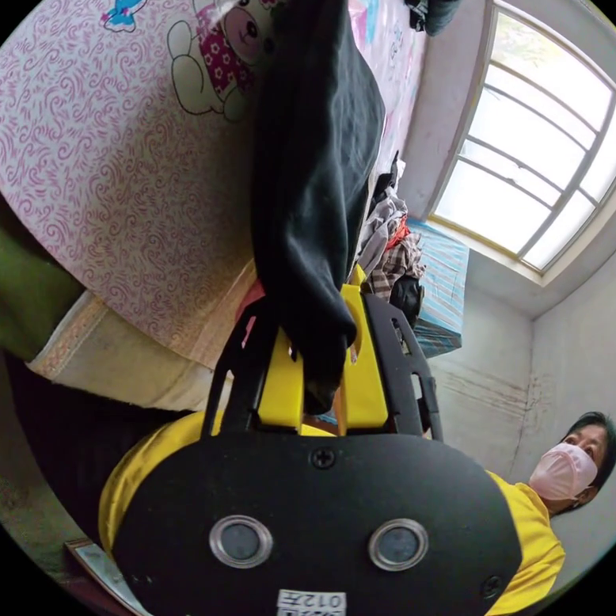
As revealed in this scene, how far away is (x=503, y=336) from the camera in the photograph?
2237 millimetres

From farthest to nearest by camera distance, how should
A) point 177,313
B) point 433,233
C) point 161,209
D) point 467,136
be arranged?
point 433,233
point 467,136
point 177,313
point 161,209

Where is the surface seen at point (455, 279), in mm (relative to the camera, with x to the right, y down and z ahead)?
(1431, -259, 1865)

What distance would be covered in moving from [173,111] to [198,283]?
0.12 m

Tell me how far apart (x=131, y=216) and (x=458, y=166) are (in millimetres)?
2689

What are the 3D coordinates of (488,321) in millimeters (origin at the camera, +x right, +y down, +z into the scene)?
(2349, 216, 2349)

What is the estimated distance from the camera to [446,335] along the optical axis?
1654 mm

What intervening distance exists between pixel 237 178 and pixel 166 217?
0.234ft

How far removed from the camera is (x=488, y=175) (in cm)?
156.7

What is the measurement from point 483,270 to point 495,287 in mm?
357

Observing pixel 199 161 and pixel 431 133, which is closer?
pixel 199 161

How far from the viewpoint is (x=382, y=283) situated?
102.3 cm

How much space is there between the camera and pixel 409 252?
1.03 meters

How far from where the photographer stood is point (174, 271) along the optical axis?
135 mm

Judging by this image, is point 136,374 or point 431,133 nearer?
point 136,374

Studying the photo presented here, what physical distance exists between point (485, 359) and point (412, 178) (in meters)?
2.25

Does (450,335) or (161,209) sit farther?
(450,335)

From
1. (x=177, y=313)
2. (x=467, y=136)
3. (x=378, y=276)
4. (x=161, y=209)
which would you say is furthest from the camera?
(x=467, y=136)

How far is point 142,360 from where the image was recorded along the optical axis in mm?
140

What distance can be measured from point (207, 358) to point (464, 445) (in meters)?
2.74

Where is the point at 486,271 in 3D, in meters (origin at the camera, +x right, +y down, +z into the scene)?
(2.281, -0.418, 2.273)

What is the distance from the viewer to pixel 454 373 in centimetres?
212.8

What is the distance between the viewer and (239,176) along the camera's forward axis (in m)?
0.16
